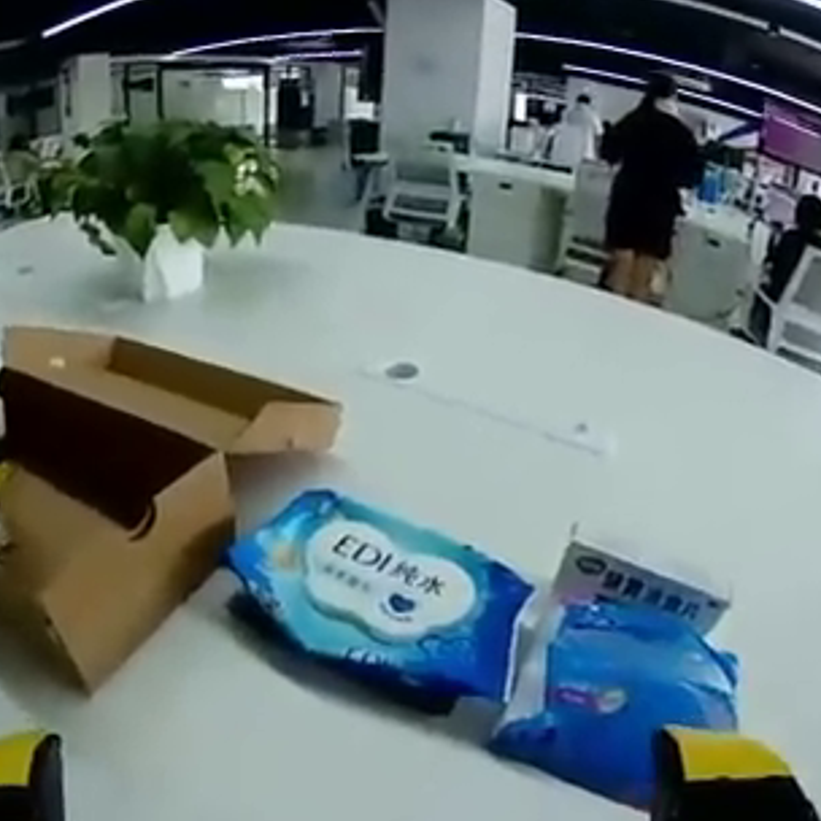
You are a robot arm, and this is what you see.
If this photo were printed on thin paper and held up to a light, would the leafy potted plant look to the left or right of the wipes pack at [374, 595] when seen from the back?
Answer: right
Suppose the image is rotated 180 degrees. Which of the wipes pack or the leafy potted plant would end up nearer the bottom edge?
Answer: the leafy potted plant
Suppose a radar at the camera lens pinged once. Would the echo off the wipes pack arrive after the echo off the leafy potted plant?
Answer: no
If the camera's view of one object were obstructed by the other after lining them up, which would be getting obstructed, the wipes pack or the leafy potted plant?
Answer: the leafy potted plant
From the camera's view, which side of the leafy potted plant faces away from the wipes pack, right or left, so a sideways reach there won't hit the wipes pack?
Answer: left
